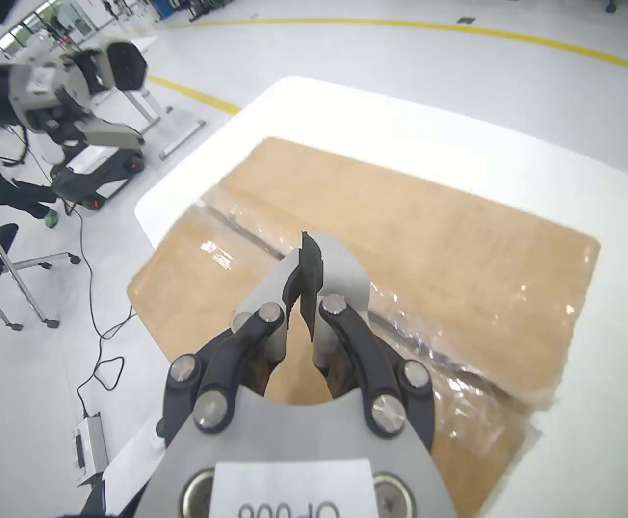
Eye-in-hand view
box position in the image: [417, 220]
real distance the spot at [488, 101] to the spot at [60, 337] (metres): 2.775
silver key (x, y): no silver key visible
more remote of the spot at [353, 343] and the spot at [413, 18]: spot at [413, 18]
